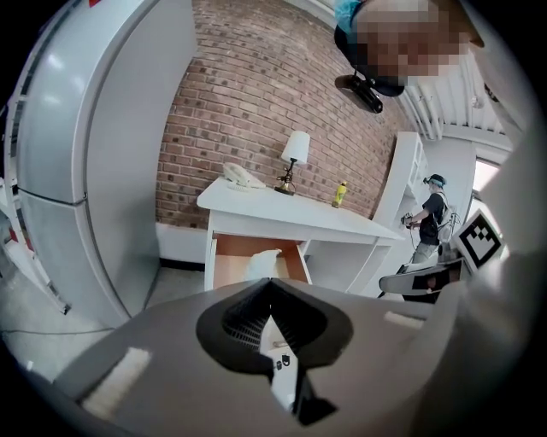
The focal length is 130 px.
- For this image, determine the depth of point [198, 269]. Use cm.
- That's 89.3 centimetres.
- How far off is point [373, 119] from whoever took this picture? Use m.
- About 0.926 metres.
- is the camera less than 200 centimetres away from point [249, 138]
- yep
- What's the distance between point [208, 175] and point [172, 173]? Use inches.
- Looks like 8.9 inches.
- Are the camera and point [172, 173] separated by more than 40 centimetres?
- yep
